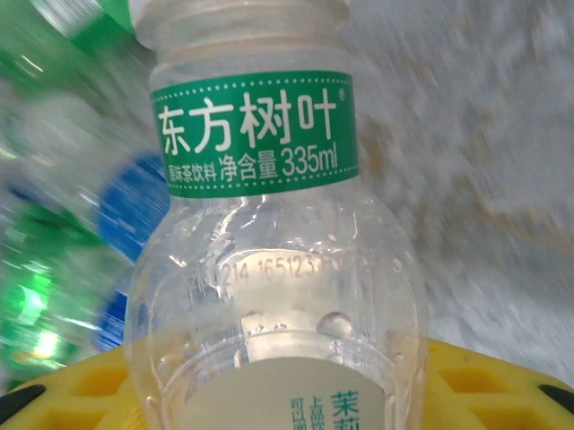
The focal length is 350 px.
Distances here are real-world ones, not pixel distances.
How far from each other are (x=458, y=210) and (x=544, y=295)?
0.053 meters

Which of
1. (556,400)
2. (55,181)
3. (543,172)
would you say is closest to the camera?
(556,400)

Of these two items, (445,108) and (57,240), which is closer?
(445,108)

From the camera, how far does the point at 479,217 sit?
169 mm

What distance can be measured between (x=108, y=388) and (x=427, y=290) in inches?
6.05

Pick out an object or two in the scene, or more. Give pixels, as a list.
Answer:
- clear green-banded bottle (261, 269)

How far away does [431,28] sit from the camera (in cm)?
17.2

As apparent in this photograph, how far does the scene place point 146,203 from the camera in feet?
0.559

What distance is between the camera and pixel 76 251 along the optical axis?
0.715 feet

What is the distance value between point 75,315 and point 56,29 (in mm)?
179

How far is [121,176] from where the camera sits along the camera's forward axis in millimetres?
179

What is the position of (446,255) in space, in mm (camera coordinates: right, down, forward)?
(79, 20, 175)

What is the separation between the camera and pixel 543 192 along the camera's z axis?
15.8 cm

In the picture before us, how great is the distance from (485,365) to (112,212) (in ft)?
0.554

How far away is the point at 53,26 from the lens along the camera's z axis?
20.4 centimetres

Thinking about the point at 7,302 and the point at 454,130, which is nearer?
the point at 454,130

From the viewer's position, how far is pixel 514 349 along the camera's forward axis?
16.6 centimetres

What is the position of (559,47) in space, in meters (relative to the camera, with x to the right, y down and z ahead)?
(0.119, -0.074, 0.153)
